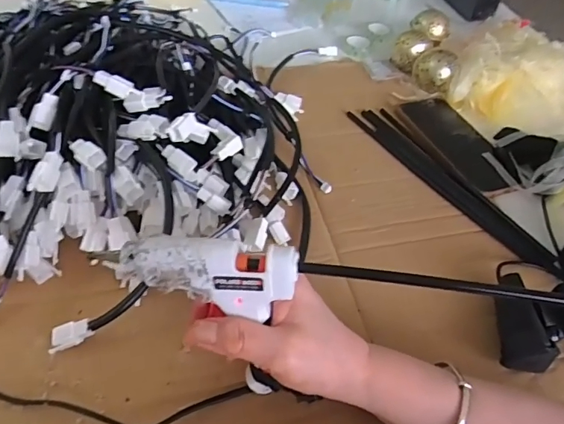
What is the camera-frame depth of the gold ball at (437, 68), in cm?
60.7
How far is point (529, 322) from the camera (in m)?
0.35
